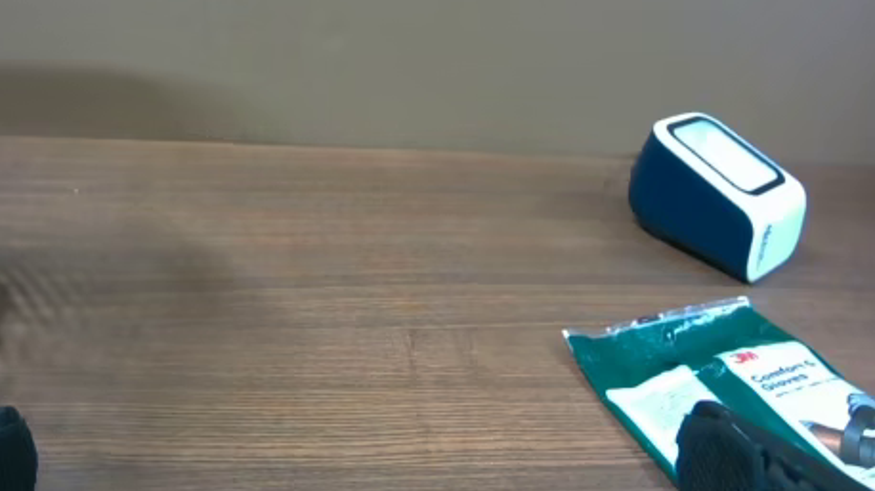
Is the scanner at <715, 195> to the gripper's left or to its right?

For the scanner at <715, 195>, it's right.

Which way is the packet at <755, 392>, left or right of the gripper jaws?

Right for the packet at <755, 392>.

